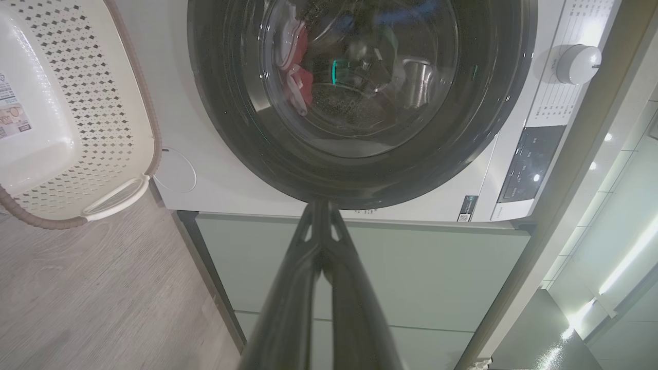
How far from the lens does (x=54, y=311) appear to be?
403mm

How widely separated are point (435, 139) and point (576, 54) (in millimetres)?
230

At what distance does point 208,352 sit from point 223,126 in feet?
2.819

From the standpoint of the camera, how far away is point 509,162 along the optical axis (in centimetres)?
46.1

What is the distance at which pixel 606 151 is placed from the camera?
1.360 ft

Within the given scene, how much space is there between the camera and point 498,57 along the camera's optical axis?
340mm

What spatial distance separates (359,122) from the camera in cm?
49.7

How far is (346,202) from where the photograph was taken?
1.624 ft

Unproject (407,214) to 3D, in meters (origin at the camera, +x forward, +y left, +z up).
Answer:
(0.544, -0.170, -0.042)

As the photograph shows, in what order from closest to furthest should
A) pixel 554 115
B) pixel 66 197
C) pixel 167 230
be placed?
pixel 66 197 → pixel 554 115 → pixel 167 230

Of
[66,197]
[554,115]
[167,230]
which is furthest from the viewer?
[167,230]

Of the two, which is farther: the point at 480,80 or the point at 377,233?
the point at 377,233

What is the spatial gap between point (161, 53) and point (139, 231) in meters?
0.403

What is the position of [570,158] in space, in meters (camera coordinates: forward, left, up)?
(0.463, -0.462, 0.070)

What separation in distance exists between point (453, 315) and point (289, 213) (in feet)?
1.911

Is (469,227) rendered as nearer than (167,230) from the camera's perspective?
Yes

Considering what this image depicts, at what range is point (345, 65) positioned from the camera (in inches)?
18.71

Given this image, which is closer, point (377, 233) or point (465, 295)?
point (377, 233)

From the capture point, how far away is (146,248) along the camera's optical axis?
60.9 cm

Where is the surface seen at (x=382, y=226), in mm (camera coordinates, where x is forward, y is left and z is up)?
(591, -125, -74)

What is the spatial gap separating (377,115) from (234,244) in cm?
49.8

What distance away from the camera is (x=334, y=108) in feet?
1.679

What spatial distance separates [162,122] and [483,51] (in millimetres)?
576
